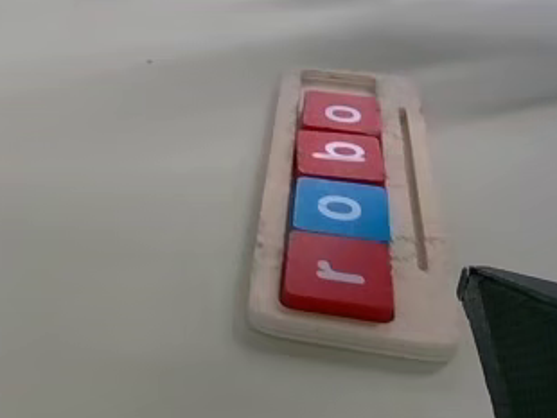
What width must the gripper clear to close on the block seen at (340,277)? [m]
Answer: 0.030 m
